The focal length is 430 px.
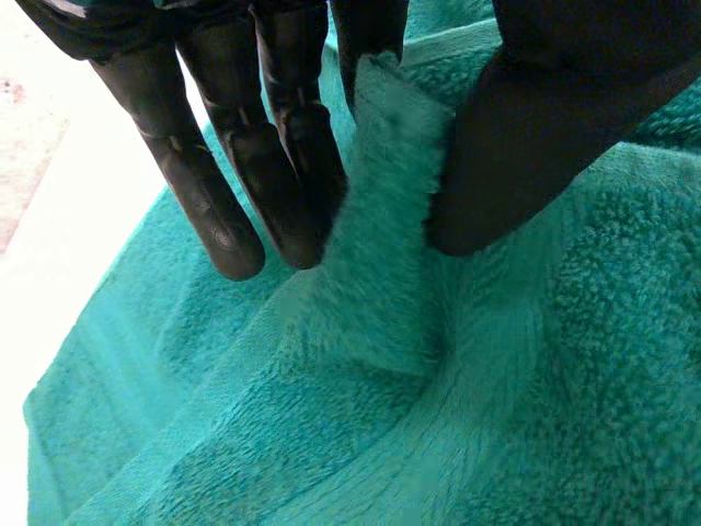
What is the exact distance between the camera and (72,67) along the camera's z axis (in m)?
0.611

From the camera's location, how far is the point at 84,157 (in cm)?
47.4

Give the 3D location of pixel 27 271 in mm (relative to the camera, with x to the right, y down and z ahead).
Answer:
(-328, 5, 431)

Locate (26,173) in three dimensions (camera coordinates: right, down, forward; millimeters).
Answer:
(-415, -119, 544)

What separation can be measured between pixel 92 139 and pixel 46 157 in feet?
0.442

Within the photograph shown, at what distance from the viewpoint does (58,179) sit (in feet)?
1.653

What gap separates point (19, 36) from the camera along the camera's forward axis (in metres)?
0.560

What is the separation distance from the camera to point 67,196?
44.9 centimetres

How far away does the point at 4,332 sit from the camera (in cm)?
39.1

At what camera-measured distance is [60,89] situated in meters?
0.592

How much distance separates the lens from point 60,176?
50.2 centimetres

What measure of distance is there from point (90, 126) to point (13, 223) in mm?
153

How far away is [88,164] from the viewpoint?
452mm

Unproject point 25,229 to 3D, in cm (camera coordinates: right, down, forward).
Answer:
(-38.2, -4.4, 49.9)

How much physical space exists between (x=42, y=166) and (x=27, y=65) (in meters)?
0.136
